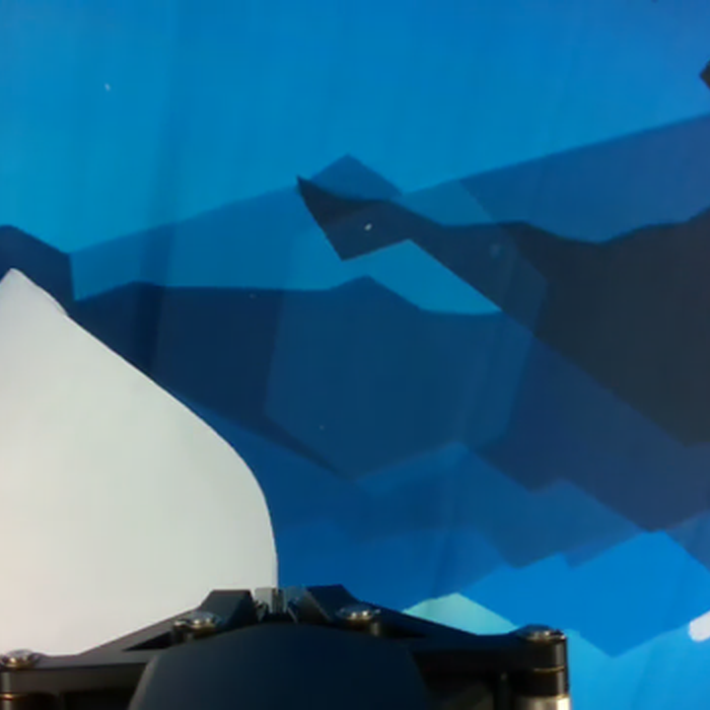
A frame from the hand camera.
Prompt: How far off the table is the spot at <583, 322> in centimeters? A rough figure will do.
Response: Its height is 0 cm.

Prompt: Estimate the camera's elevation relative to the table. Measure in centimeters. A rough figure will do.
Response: The camera is at 43 cm.

